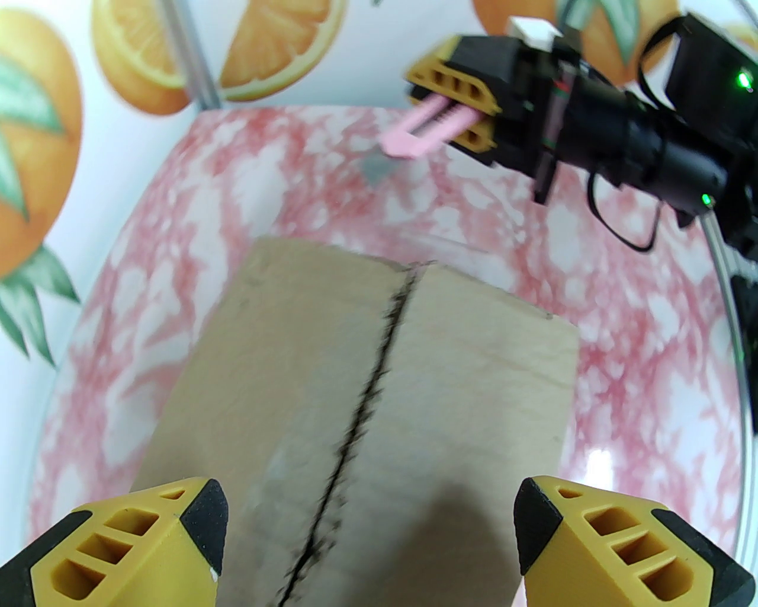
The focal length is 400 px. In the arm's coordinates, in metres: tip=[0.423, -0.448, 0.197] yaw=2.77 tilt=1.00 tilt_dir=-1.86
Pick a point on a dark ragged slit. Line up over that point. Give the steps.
Dark ragged slit: at (367, 403)
Where the gripper would land: (353, 492)
Gap right in the picture: about 0.005 m
Gap up in the picture: about 0.027 m
Picture right, in the arm's axes = (cos(yaw), sin(yaw)) = (cos(2.77), sin(2.77)) = (-0.932, 0.363)
Picture up, in the arm's axes = (-sin(yaw), cos(yaw)) = (-0.363, -0.932)
Move = gap right * picture right + gap up * picture up = 0.005 * (-0.932, 0.363) + 0.027 * (-0.363, -0.932) = (-0.014, -0.023) m
Target = tip + move = (0.423, -0.448) + (-0.014, -0.023) = (0.409, -0.471) m
Distance to move = sqrt((-0.014)^2 + (-0.023)^2) = 0.027 m
Lined up already (within 0.02 m)? 0.027 >= 0.02, so no
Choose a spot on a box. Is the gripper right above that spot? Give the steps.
Box: at (444, 379)
Where the gripper would land: (353, 492)
Gap right in the picture: about 0.028 m
Gap up in the picture: about 0.032 m
Picture right, in the arm's axes = (cos(yaw), sin(yaw)) = (cos(2.77), sin(2.77)) = (-0.932, 0.363)
Picture up, in the arm's axes = (-sin(yaw), cos(yaw)) = (-0.363, -0.932)
Move = gap right * picture right + gap up * picture up = 0.028 * (-0.932, 0.363) + 0.032 * (-0.363, -0.932) = (-0.038, -0.020) m
Target = tip + move = (0.423, -0.448) + (-0.038, -0.020) = (0.385, -0.468) m
Distance to move = sqrt((-0.038)^2 + (-0.020)^2) = 0.043 m
Lined up (within 0.02 m)? 0.043 >= 0.02, so no
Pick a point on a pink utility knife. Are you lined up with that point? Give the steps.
Pink utility knife: at (414, 133)
Where the gripper would land: (353, 492)
Gap right in the picture: about 0.030 m
Gap up in the picture: about 0.162 m
Picture right, in the arm's axes = (cos(yaw), sin(yaw)) = (cos(2.77), sin(2.77)) = (-0.932, 0.363)
Picture up, in the arm's axes = (-sin(yaw), cos(yaw)) = (-0.363, -0.932)
Move = gap right * picture right + gap up * picture up = 0.030 * (-0.932, 0.363) + 0.162 * (-0.363, -0.932) = (-0.087, -0.140) m
Target = tip + move = (0.423, -0.448) + (-0.087, -0.140) = (0.336, -0.588) m
Distance to move = sqrt((-0.087)^2 + (-0.140)^2) = 0.165 m
Lined up (within 0.02 m)? 0.165 >= 0.02, so no
